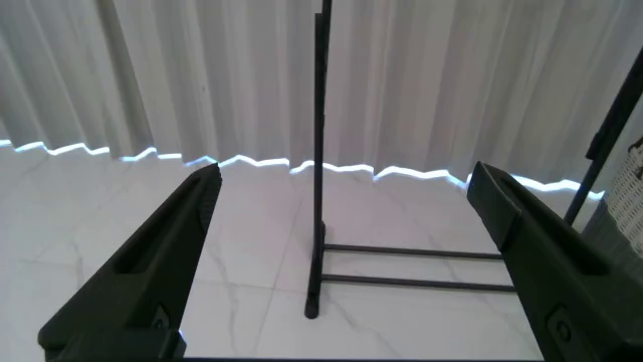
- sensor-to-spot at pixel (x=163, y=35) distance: 140 centimetres.
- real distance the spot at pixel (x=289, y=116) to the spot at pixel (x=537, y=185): 122 centimetres.
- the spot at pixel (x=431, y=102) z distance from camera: 143 centimetres.
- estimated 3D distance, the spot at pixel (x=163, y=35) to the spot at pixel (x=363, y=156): 104 centimetres.
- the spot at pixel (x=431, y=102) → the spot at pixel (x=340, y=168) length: 52 centimetres.
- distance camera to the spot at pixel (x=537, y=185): 155 centimetres.
